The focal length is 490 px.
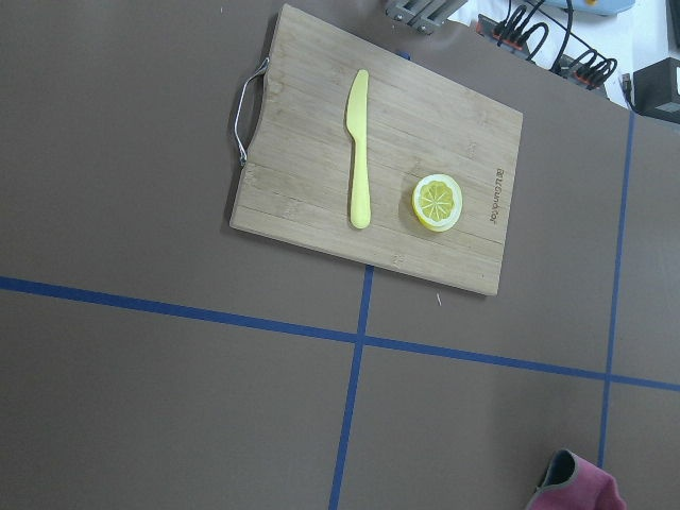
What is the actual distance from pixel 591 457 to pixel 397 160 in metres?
0.481

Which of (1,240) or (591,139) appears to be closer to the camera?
(1,240)

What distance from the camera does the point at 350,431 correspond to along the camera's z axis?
52.4cm

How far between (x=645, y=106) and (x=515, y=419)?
64.9 centimetres

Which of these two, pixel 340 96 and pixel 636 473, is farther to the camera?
pixel 636 473

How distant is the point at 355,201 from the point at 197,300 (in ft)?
0.619

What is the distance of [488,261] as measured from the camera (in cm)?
59.8

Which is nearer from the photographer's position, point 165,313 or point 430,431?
point 165,313

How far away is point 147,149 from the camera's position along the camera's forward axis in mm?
459

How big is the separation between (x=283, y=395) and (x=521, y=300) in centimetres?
33.1

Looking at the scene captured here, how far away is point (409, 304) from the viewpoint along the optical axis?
0.564 meters

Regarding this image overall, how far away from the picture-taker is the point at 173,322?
1.505ft

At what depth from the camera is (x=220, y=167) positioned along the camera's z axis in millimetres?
486

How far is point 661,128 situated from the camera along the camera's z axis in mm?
777

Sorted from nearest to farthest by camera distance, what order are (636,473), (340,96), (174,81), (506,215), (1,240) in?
(1,240)
(174,81)
(340,96)
(506,215)
(636,473)

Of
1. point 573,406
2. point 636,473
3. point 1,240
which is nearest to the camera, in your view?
point 1,240

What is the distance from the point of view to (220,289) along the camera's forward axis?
0.478 m

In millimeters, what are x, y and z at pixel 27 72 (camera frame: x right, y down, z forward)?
(-270, -159, 423)

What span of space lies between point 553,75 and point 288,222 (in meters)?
0.450

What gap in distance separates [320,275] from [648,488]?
0.593 m

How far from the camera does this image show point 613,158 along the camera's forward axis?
28.54 inches

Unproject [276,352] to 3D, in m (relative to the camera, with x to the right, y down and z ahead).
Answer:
(-0.064, 0.095, 0.497)

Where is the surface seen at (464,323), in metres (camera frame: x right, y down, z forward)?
(0.149, 0.079, 0.595)
